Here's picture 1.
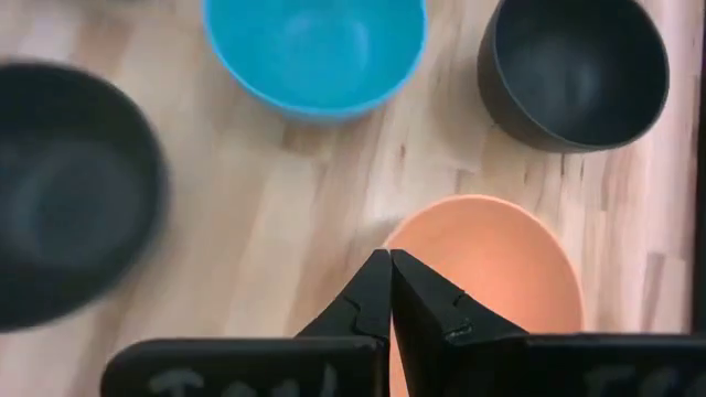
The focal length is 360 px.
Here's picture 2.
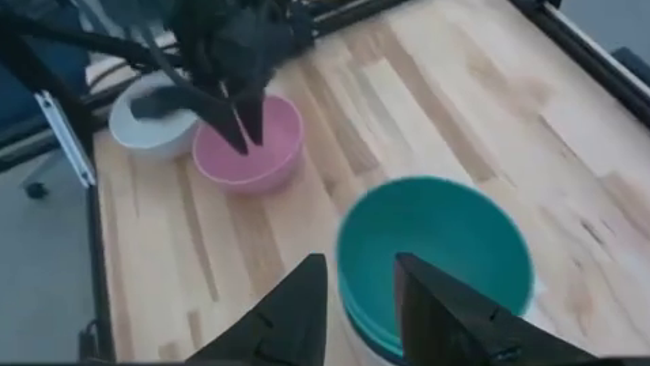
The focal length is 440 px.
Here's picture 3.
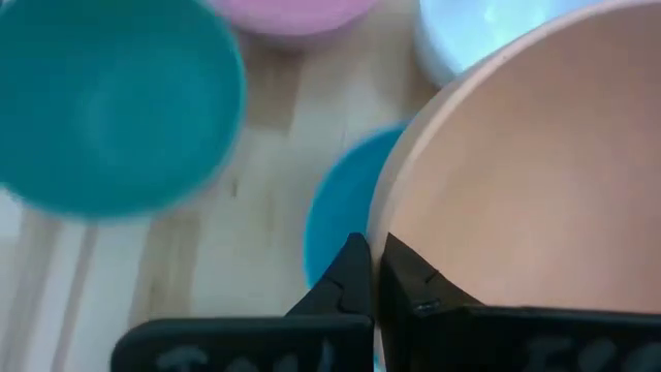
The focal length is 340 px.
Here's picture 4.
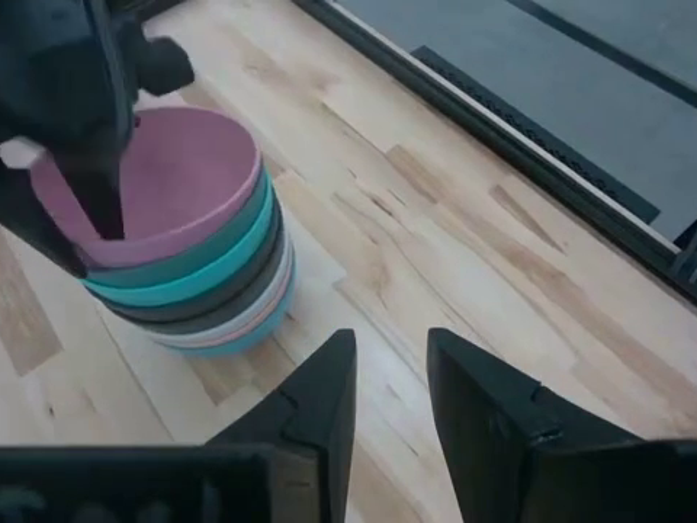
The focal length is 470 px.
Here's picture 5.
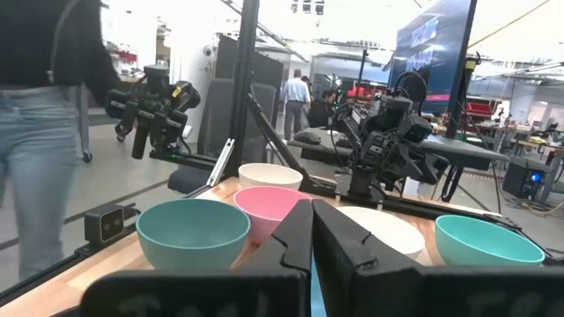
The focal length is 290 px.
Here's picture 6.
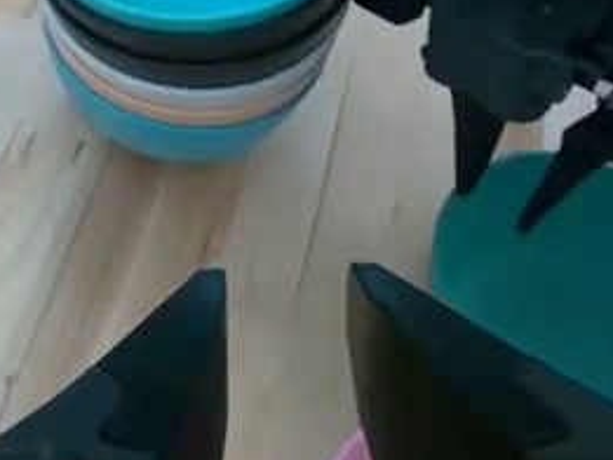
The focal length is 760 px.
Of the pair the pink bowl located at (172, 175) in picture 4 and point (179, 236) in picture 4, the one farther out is the pink bowl located at (172, 175) in picture 4.
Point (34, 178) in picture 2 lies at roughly 1855 millimeters from the camera.
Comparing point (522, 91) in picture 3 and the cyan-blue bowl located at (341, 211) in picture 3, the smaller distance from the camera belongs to point (522, 91) in picture 3.
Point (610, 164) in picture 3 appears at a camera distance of 132 millimeters.
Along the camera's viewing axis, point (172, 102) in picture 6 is 317 millimeters out.
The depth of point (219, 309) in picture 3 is 249 millimeters.
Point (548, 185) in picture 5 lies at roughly 4180 millimeters from the camera.
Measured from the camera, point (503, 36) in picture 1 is 309 millimeters away.
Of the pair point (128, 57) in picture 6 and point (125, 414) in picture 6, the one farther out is point (128, 57) in picture 6.
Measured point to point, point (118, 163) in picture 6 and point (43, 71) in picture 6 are 77 millimeters apart.
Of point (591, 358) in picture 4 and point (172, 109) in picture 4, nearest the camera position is point (172, 109) in picture 4.
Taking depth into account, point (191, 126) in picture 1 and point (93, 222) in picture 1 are 99 millimeters apart.
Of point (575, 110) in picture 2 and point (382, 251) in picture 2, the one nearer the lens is point (382, 251) in picture 2.
